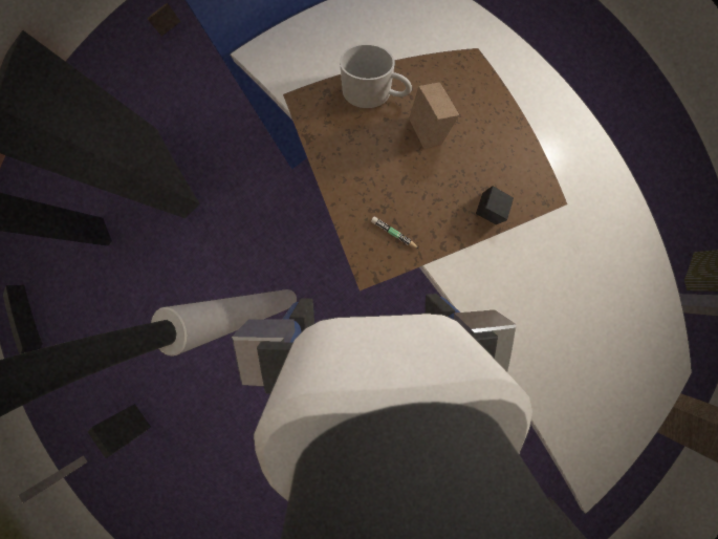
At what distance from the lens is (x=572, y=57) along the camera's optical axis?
135.3 cm

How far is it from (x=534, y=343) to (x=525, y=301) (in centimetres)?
8.1

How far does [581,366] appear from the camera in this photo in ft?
1.398

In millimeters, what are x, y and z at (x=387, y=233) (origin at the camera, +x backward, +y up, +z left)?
(-435, 57, -44)

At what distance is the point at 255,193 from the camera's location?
131.8 cm

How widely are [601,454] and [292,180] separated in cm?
160.4

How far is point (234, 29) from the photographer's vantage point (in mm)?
444

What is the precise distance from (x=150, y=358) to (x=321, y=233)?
50.20 inches

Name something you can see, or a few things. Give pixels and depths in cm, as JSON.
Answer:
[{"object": "mug", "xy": [369, 67], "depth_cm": 42.4}, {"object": "box", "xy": [432, 114], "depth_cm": 35.0}, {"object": "cube", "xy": [495, 206], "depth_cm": 39.3}, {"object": "pencil", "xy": [393, 232], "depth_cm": 42.6}]

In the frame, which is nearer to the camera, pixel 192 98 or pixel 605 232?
pixel 605 232

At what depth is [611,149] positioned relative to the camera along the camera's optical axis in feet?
1.447

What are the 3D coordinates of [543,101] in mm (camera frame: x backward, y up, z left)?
(-444, 368, -407)

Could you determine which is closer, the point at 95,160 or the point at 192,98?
the point at 95,160

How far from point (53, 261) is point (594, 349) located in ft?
10.315

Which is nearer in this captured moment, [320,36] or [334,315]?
[320,36]

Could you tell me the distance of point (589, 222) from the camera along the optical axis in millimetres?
435

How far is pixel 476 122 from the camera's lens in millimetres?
441

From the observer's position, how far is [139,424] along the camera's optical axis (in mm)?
1203
